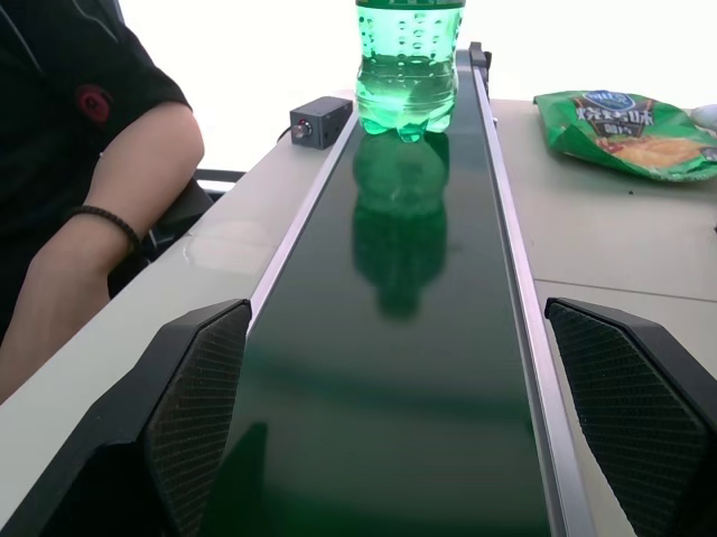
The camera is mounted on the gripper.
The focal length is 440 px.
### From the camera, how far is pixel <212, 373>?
Somewhere near 78 mm.

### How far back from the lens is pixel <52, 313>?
Depth: 316 mm.

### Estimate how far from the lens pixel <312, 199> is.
Estimated at 183 mm.

